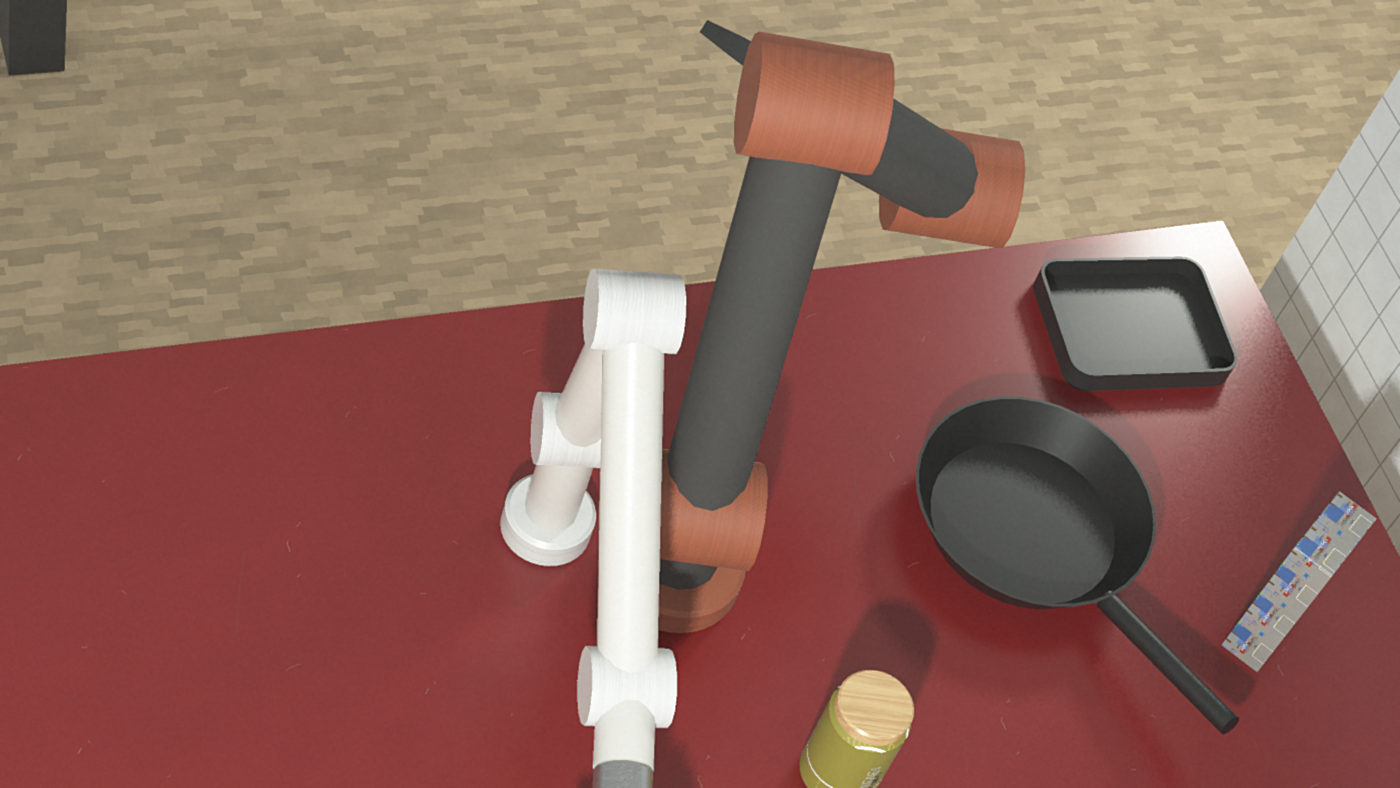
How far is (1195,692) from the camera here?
2.334 meters

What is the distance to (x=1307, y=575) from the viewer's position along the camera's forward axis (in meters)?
2.326

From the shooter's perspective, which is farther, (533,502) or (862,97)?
(533,502)

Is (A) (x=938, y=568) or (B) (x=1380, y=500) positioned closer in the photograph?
(A) (x=938, y=568)

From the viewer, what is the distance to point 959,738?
232.7 centimetres

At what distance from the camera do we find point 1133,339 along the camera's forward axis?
2655 mm

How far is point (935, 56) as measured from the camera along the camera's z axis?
13.278 feet

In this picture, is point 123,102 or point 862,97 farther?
point 123,102

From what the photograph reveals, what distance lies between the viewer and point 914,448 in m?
2.512

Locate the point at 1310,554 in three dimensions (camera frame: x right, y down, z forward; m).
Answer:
(0.550, 0.145, 2.316)

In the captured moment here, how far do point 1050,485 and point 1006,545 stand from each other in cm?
9.3

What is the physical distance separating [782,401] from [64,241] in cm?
135.5

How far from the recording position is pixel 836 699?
2.180m

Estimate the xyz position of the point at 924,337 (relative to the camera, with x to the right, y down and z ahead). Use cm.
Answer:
(22.7, -5.7, 259.8)

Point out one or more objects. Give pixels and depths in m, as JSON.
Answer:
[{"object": "box", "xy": [1298, 581], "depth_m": 2.338}, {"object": "jar", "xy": [858, 732], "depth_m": 2.160}]

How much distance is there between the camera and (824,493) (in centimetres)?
245.5

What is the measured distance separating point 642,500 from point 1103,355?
2.513 feet

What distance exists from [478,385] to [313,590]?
28.2cm
